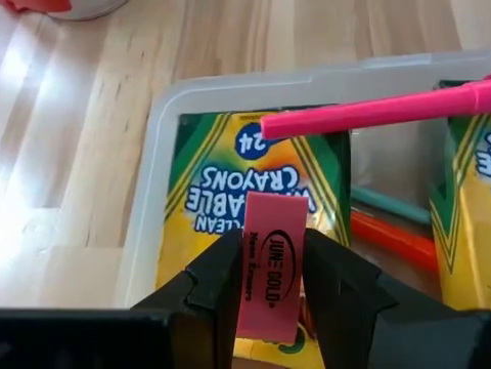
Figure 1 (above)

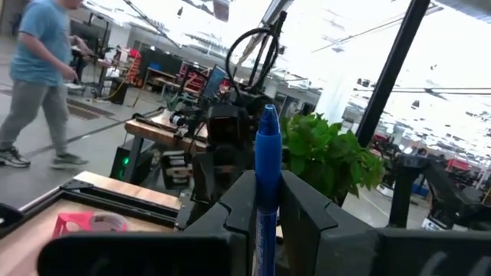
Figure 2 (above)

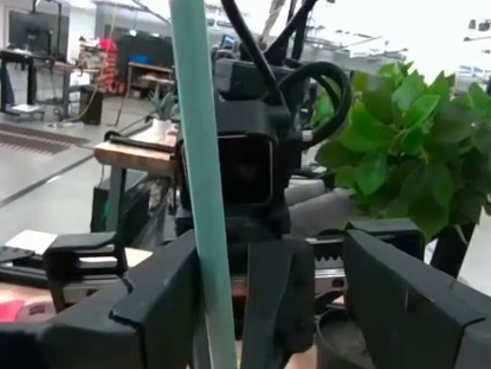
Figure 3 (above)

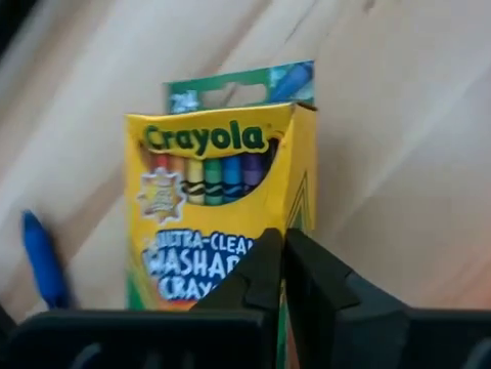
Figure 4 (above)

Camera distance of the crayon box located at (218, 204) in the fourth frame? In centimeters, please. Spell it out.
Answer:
twelve centimetres
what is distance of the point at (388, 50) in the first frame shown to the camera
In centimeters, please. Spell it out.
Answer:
eighteen centimetres
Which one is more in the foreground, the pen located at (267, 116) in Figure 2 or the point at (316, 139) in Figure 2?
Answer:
the pen located at (267, 116) in Figure 2
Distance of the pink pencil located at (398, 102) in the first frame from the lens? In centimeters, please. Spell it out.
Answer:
eleven centimetres
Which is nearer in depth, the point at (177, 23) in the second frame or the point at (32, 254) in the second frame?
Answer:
the point at (32, 254) in the second frame
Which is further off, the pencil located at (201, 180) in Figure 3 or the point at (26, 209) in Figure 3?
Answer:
the point at (26, 209) in Figure 3
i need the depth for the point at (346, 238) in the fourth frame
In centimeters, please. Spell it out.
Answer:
fourteen centimetres
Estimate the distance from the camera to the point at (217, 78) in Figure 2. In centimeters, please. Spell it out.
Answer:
three hundred twelve centimetres
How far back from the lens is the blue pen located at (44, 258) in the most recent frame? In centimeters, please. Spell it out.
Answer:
seventeen centimetres
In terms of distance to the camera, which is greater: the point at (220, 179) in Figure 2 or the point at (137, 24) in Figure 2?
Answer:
the point at (137, 24) in Figure 2
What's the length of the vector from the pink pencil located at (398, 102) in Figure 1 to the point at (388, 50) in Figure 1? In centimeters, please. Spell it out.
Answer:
nine centimetres
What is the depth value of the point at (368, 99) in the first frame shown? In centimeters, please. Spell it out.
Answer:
seventeen centimetres
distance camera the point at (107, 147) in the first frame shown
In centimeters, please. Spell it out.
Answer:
twenty centimetres
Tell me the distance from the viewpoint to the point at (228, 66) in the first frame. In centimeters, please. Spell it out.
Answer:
twenty centimetres
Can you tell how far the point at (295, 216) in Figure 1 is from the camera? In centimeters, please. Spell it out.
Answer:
ten centimetres
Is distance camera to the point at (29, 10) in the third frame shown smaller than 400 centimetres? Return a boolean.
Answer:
false
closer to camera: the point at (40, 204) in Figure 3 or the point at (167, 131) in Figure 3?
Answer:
the point at (167, 131) in Figure 3
